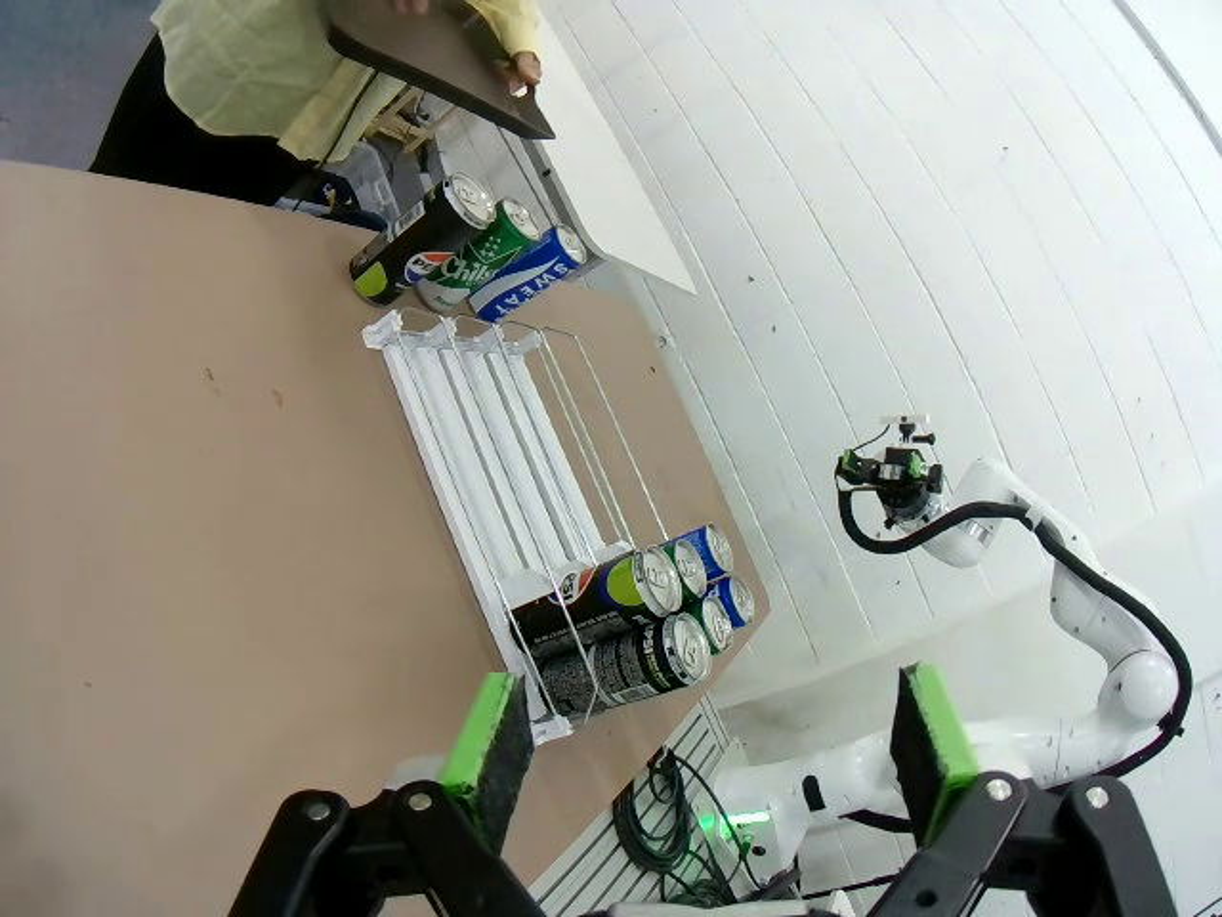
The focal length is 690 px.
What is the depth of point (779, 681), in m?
2.031
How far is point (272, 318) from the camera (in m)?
0.478
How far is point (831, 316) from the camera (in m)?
1.876
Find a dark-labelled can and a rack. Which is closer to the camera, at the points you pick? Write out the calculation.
Dark-labelled can: at (625, 593), depth ≈ 49.3 cm
Rack: at (478, 383), depth ≈ 67.3 cm
Comparison: 49.3 < 67.3
Closer: dark-labelled can
